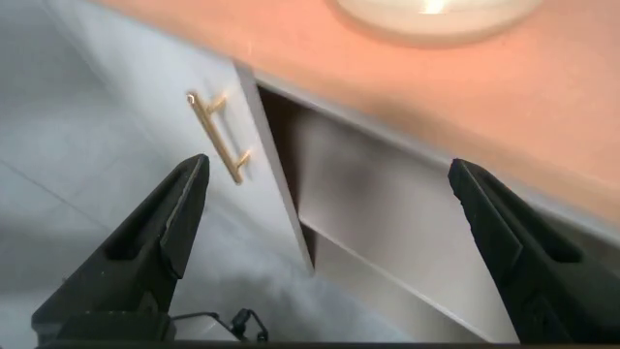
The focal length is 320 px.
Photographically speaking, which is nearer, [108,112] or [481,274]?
[481,274]

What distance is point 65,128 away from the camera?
23.62 inches

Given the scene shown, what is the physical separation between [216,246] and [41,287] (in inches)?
15.80

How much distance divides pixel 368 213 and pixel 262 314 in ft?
1.647

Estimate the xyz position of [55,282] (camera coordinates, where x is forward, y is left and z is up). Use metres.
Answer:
(0.735, 0.588, -0.252)

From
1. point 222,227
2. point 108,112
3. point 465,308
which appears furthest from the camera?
point 222,227

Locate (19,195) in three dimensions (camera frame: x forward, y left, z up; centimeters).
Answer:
(59.7, 54.5, -4.0)

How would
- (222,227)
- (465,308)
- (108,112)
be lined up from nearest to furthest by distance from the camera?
(465,308) < (108,112) < (222,227)

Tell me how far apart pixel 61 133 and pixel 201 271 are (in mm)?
495

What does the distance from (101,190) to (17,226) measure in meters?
0.154

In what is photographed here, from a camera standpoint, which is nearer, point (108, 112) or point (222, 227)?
point (108, 112)

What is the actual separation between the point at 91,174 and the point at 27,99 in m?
0.193

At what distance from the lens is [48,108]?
0.564m

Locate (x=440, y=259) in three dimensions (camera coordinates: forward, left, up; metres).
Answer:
(0.427, -0.176, -0.115)

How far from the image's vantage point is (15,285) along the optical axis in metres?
0.668

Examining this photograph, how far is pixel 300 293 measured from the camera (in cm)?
83.1

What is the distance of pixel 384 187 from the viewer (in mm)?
497

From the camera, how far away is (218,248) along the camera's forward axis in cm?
93.1

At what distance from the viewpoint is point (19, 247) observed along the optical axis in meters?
0.641

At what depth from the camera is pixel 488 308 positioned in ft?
1.275

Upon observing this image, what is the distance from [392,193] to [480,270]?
15.5 cm

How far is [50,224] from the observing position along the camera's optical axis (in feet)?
2.185
